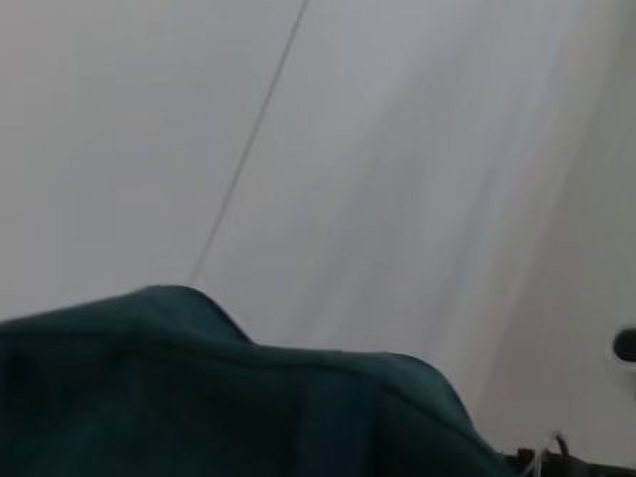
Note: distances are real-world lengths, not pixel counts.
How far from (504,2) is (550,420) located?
3.037ft

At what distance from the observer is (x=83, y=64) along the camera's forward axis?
542mm

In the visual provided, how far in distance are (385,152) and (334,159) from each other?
0.113m

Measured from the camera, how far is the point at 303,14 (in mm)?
736

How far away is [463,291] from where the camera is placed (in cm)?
139.3

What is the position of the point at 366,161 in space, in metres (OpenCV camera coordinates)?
(0.052, -0.082, 0.925)

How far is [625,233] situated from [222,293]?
123.6 cm

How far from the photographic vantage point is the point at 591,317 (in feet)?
5.770

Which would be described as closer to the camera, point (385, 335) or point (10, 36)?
point (10, 36)

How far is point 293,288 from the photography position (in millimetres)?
871

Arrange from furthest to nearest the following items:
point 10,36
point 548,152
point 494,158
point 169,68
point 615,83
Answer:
point 615,83 → point 548,152 → point 494,158 → point 169,68 → point 10,36

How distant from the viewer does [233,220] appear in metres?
0.738

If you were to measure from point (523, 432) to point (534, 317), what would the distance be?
0.234 metres

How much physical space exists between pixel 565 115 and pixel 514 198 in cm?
22.6

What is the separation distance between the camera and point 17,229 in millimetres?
533

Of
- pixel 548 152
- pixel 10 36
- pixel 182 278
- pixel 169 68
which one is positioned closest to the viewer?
pixel 10 36

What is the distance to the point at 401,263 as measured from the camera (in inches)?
43.52

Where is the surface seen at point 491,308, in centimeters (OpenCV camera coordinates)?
(31.8, 12.9, 159.4)

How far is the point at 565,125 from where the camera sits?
1633 mm

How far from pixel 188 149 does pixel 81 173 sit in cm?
10.8

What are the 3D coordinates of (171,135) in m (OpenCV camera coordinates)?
(-0.108, -0.075, 0.634)

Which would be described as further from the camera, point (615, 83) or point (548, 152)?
point (615, 83)

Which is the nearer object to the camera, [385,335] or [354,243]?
[354,243]
